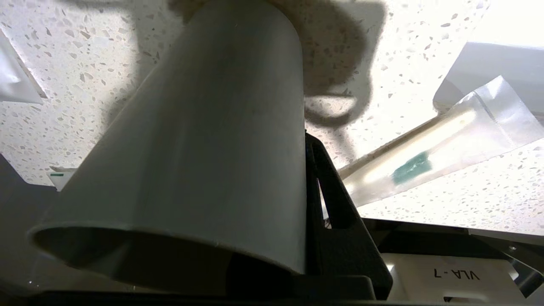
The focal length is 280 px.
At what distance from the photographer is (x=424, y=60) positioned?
15.6 cm

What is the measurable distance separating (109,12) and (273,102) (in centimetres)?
11.5

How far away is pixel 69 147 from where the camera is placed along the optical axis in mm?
214

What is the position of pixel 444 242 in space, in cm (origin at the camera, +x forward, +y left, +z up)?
(42.2, -26.4, -12.9)

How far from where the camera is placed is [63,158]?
0.732 feet

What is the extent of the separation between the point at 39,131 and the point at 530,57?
0.323 m

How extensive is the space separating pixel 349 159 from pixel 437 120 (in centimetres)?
6.4

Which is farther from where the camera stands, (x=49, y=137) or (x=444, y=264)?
(x=444, y=264)

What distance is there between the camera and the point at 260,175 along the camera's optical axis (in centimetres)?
7.2

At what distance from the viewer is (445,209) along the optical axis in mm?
256

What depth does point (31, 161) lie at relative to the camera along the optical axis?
227mm

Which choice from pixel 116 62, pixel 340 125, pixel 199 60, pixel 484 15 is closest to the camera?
pixel 199 60

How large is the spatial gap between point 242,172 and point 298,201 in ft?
0.072

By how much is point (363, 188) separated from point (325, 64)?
0.336 ft

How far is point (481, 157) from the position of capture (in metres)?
0.171

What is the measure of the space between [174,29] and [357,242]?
0.459 ft

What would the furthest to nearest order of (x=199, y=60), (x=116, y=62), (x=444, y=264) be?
1. (x=444, y=264)
2. (x=116, y=62)
3. (x=199, y=60)

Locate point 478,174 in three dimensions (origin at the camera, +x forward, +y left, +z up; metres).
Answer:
(0.222, -0.167, -0.013)

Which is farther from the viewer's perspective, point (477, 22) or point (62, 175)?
point (62, 175)

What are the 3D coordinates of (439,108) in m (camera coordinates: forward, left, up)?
(0.178, -0.109, 0.033)

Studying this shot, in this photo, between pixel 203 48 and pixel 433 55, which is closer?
pixel 203 48

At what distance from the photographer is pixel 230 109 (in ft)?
0.270

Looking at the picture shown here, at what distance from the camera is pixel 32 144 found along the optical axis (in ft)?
0.700
